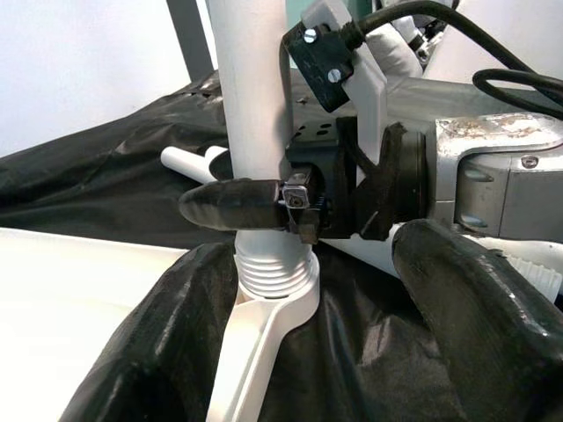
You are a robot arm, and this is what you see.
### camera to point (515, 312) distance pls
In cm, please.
~5.9 centimetres.

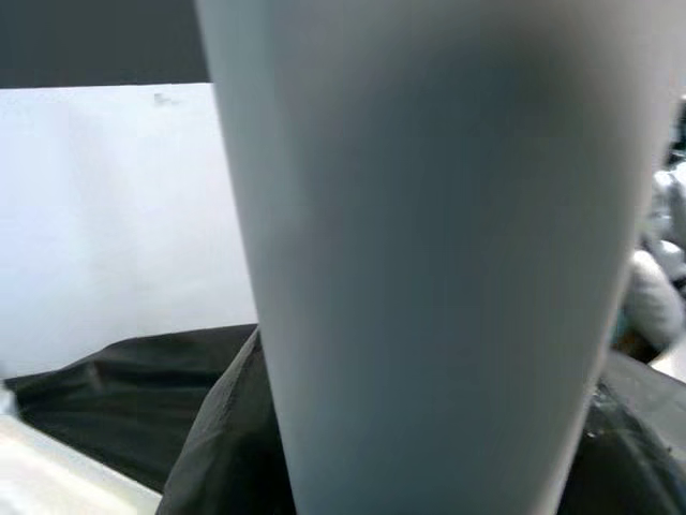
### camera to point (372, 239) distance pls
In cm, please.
~5.8 centimetres.

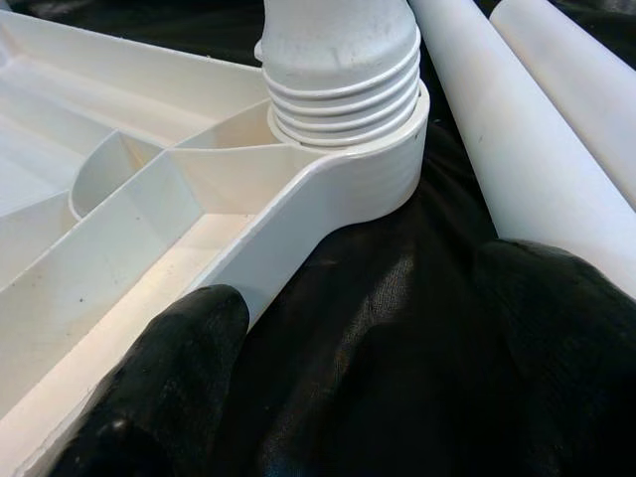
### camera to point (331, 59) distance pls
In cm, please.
~10.5 centimetres.

